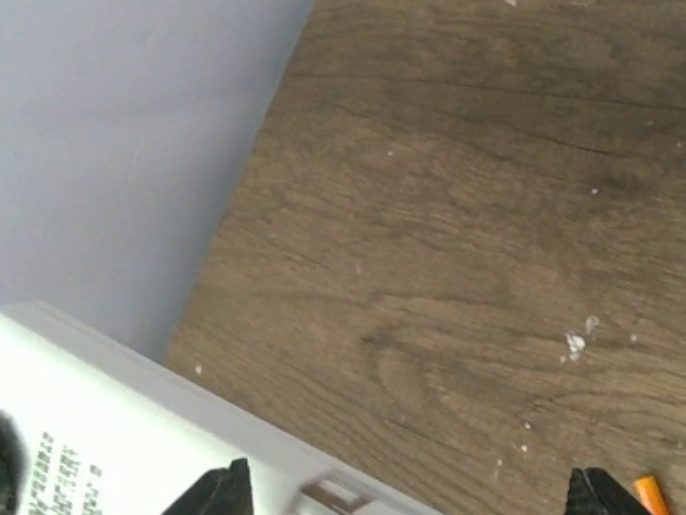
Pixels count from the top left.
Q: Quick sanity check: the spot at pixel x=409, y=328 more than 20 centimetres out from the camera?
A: Yes
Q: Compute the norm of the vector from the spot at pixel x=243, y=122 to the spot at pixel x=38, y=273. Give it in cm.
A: Approximately 22.5 centimetres
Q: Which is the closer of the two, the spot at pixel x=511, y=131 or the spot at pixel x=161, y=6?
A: The spot at pixel x=511, y=131
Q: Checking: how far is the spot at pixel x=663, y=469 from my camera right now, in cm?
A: Approximately 31.6 centimetres
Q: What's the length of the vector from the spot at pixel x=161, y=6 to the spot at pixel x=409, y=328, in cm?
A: Approximately 35.6 centimetres
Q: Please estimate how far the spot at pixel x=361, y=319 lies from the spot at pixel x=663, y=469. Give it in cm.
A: Approximately 21.9 centimetres
